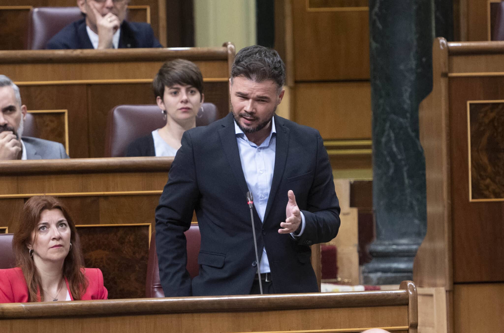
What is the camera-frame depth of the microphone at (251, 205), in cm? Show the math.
Edges: (249, 191), (262, 293)
Physical size parallel to the image plane: about 29.5 cm
Size in pixels = sqrt((262 - 249)^2 + (293 - 191)^2) = 103 px
Focal length: about 5410 px
Depth = focal length * physical size / size in pixels = 5410 * 29.5 / 103 = 1549.5 cm
